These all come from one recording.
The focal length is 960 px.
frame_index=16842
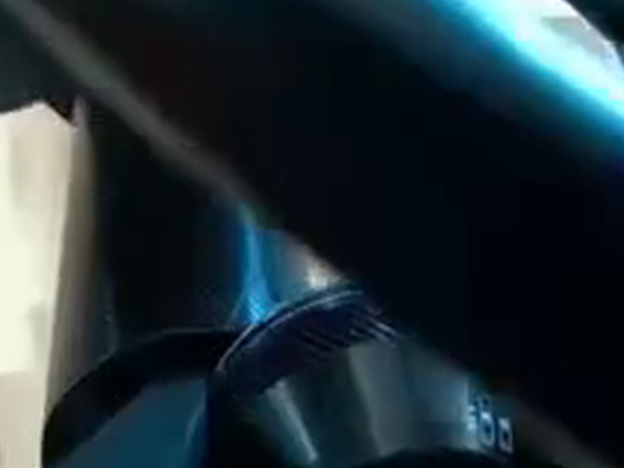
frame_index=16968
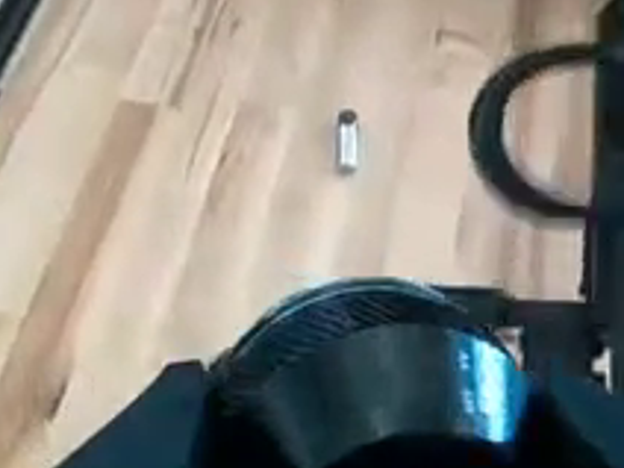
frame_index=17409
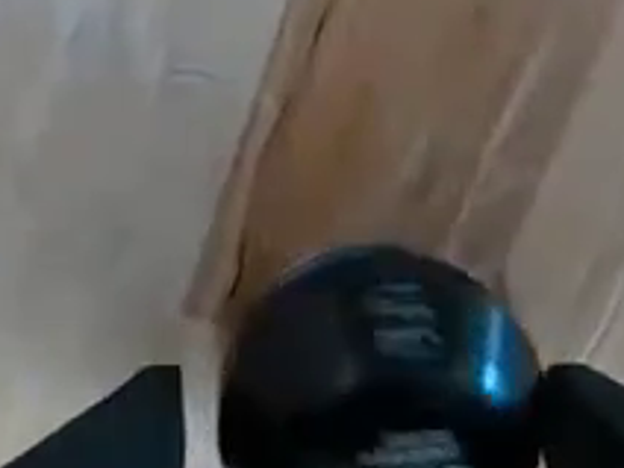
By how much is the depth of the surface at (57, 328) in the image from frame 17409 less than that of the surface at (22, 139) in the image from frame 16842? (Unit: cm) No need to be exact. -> 39 cm
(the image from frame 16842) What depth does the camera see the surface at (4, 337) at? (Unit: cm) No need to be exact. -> Approximately 45 cm
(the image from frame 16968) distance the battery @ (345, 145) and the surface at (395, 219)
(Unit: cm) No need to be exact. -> Approximately 7 cm
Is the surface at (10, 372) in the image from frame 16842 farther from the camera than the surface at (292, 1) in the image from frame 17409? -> Yes
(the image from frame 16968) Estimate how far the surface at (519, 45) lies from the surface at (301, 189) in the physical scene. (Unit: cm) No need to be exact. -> Approximately 22 cm
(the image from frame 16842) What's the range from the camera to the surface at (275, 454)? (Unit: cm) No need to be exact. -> Approximately 8 cm
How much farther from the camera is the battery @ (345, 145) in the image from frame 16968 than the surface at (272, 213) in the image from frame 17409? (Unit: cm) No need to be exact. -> 59 cm
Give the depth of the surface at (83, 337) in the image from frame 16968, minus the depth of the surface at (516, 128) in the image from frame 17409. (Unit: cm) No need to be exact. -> 51 cm
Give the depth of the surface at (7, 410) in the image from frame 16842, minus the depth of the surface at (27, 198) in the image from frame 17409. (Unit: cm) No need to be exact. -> 34 cm
